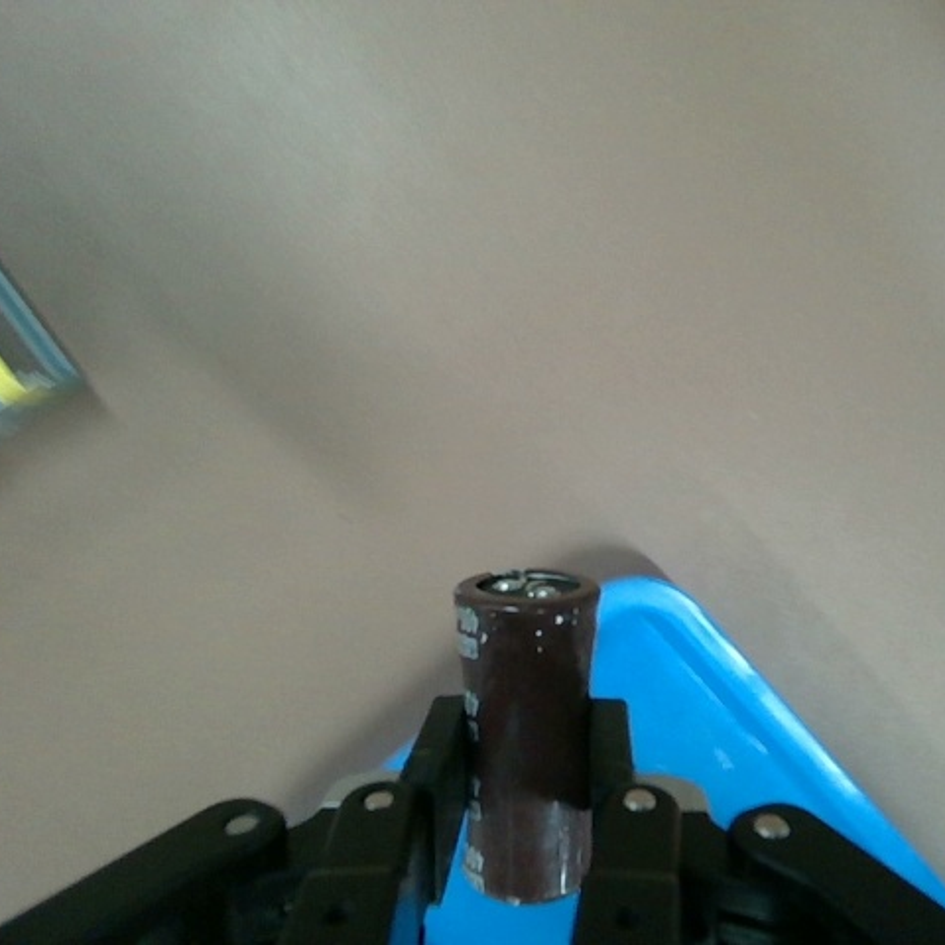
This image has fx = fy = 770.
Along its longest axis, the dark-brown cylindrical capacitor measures 6.6 centimeters.
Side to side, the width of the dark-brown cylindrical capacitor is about 2.2 centimeters.
